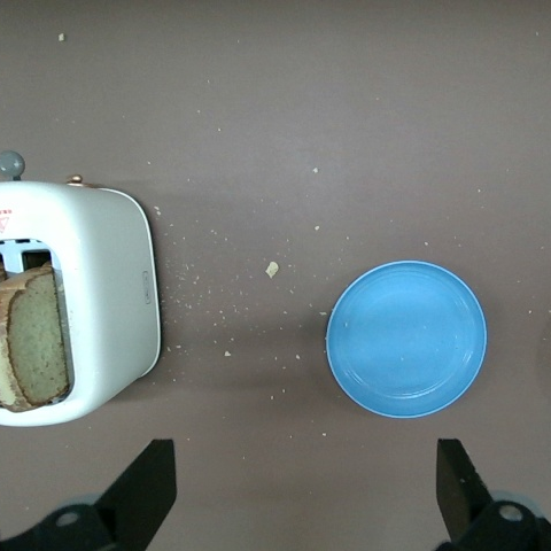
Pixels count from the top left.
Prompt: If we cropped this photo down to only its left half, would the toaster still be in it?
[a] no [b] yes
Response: [b]

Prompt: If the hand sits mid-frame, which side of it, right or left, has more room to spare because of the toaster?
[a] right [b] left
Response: [a]

